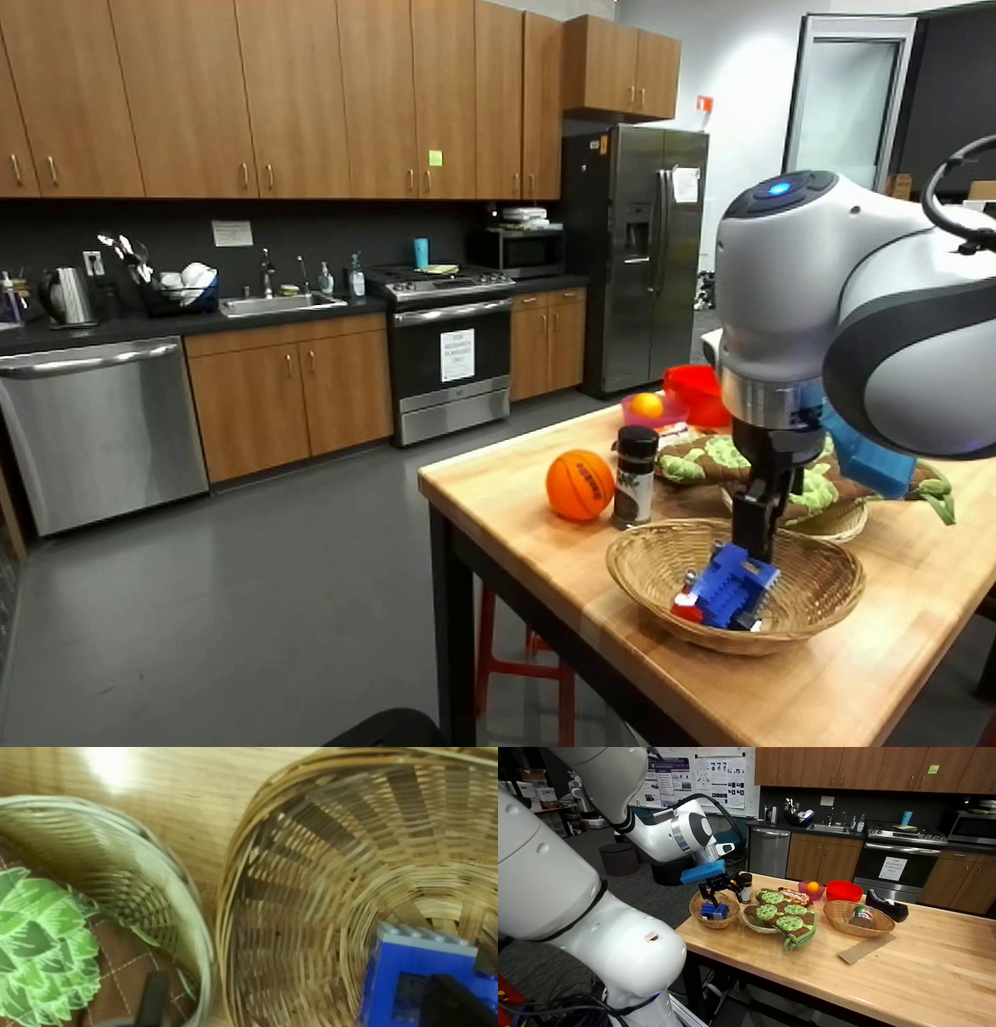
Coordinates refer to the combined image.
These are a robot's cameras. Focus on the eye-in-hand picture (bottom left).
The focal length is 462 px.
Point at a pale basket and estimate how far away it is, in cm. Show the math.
Pixel: (111, 857)
Edges: (44, 795), (212, 998)
Size in the image = sqrt((212 - 44)**2 + (998 - 795)**2) = 264 px
Real size ~ 13.2 cm
Depth = focal length * real size / size in the image = 462 * 13.2 / 264 = 23.1 cm
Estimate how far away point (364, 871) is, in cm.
21.2
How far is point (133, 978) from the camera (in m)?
0.22
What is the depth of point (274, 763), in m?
0.22
